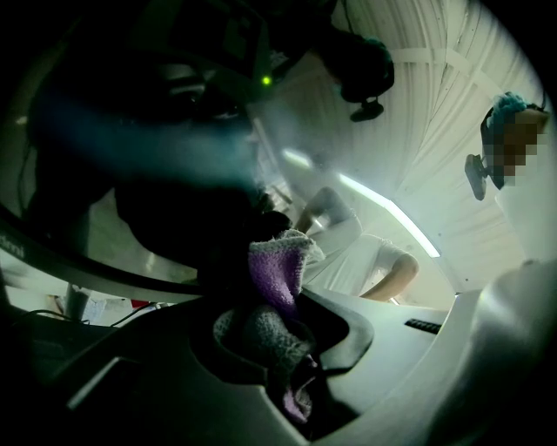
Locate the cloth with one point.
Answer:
[278,271]

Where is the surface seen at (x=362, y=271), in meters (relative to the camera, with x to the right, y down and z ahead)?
(0.370, 0.223, 0.508)

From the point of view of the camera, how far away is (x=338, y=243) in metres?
0.582

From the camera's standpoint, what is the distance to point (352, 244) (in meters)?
0.576

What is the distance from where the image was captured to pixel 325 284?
1.702ft

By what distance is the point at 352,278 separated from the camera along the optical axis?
504 millimetres

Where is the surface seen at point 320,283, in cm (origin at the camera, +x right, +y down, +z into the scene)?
(18.0, 27.1, 52.6)

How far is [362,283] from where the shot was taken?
48.5cm

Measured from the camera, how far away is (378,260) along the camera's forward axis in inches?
20.03

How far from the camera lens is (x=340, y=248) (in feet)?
1.875

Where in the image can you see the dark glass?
[166,210]

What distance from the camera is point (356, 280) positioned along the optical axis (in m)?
0.497
